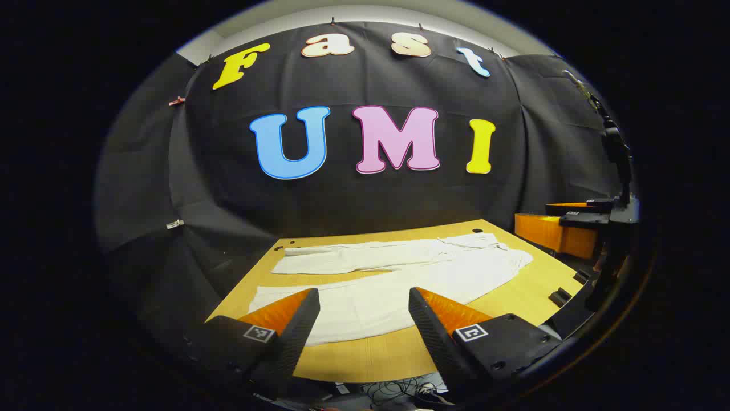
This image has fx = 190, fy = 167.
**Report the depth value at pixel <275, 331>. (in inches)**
around 2.7 in

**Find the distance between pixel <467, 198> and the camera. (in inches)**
around 30.2 in

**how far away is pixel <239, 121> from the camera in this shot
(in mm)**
around 532 mm

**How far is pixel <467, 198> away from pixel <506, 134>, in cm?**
around 44.4 cm

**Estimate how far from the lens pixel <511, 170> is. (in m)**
around 0.702 m

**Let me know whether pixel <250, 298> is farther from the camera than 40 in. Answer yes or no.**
no

